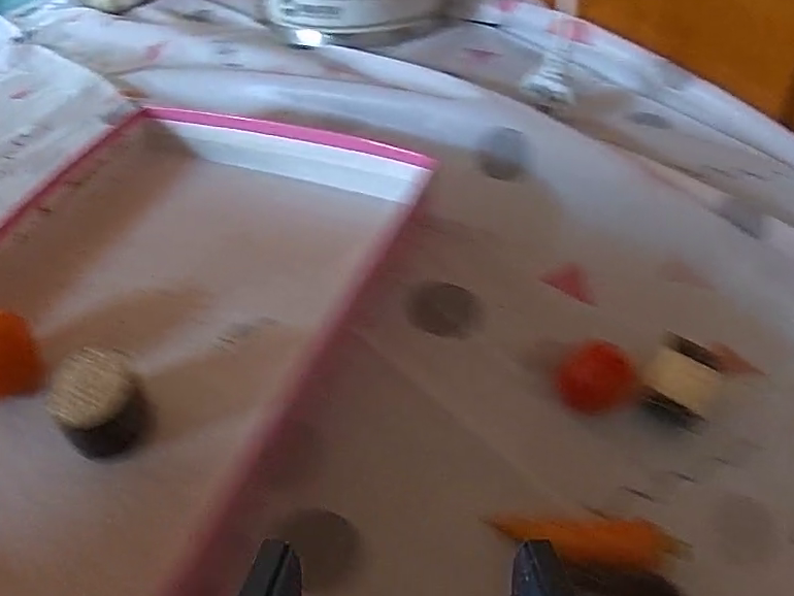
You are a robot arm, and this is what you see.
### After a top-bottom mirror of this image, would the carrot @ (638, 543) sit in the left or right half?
Right

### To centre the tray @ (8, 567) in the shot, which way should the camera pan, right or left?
Left

